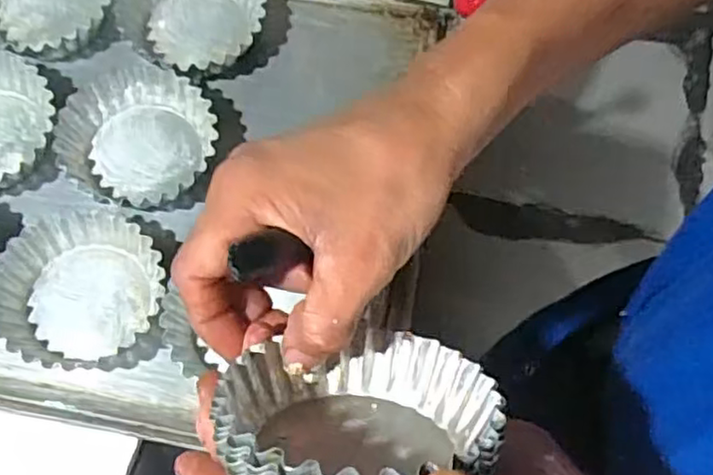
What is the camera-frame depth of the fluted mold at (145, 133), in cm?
44.4
